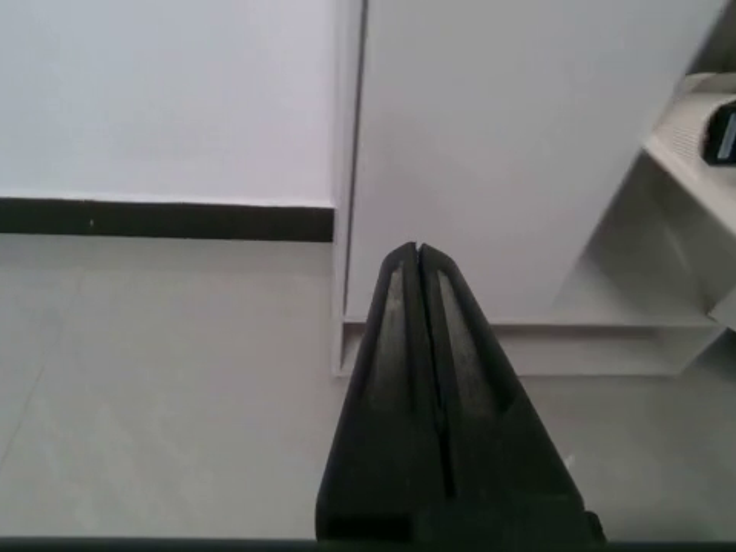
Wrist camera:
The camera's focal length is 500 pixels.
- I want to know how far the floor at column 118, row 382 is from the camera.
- Approx. 0.676 m.
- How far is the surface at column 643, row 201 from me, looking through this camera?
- Approx. 0.790 m.
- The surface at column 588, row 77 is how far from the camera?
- Approx. 0.389 m.
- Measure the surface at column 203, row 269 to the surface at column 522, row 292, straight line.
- Approx. 0.502 m.
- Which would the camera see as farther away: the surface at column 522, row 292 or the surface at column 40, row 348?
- The surface at column 40, row 348.
